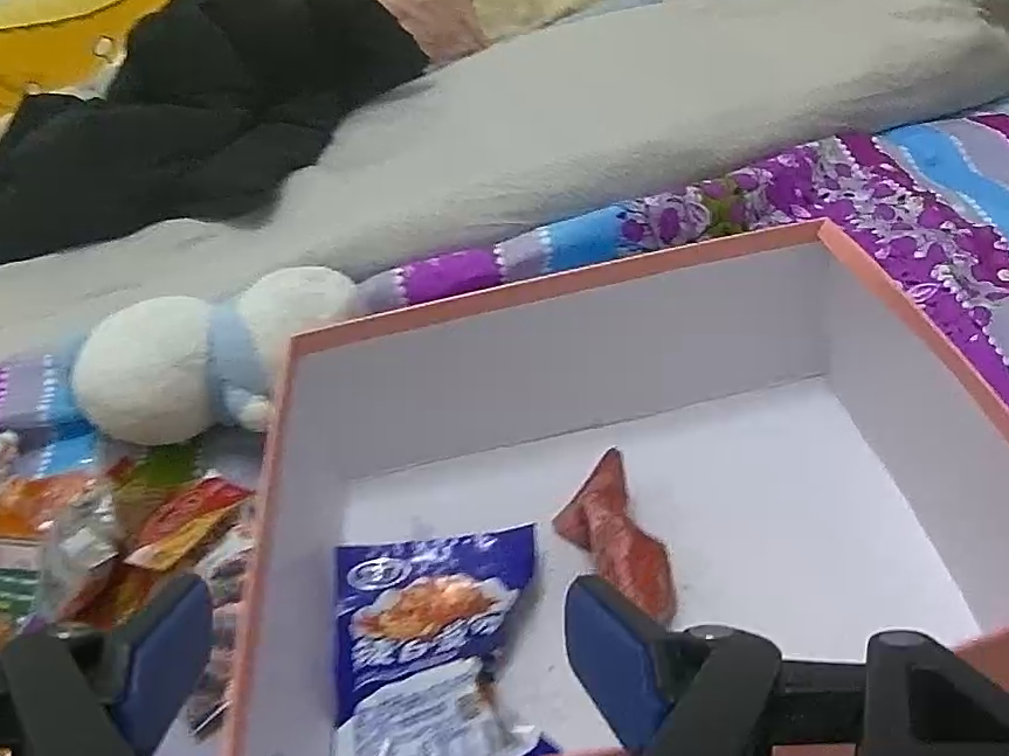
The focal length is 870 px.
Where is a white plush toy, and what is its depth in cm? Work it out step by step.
Pixel: (175, 366)
Edges: (205, 301), (233, 423)
Span in the image = sqrt((233 - 205)^2 + (423 - 301)^2) = 125 px
Actual span: about 9.0 cm
Distance from the camera = focal length * actual span / span in the image = 870 * 9.0 / 125 = 62.6 cm
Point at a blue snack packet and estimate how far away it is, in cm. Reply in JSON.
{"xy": [422, 609], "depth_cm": 45.3}
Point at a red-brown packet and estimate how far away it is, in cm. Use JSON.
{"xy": [598, 525], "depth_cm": 42.2}
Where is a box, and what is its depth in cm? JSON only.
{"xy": [831, 477], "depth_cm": 45.7}
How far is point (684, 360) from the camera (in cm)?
51.8
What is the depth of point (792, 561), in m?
0.422
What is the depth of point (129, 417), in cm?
59.7
